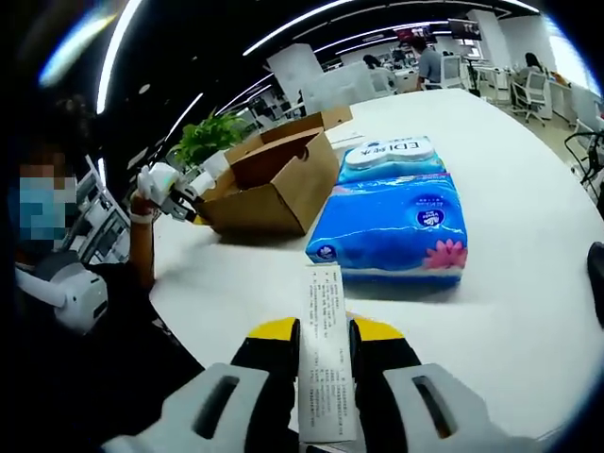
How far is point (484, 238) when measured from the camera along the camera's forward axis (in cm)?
15.1

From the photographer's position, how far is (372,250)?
0.149 m

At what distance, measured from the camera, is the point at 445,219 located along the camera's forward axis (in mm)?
124

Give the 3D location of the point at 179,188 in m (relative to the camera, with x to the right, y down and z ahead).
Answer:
(-0.294, -0.091, 0.349)

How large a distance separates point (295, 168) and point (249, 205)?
0.087 meters

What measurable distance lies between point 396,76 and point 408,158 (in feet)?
10.023

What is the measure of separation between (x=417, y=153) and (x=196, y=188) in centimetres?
137.8

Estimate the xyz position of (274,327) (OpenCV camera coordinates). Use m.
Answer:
(-0.021, 0.049, 0.092)

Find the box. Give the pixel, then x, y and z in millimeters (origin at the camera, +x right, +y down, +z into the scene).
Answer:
(269, 193), at (-58, -46, 241)

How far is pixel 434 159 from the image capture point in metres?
0.187

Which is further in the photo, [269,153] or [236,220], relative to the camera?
[269,153]

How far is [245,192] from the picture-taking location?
258 mm

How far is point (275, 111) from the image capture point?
4755 mm

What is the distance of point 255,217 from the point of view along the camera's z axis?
0.995 ft

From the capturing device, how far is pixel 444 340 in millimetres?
114

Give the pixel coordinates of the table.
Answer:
(510,311)

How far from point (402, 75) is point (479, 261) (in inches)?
124.59

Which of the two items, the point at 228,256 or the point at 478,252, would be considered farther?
the point at 228,256

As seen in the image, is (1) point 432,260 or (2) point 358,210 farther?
(2) point 358,210
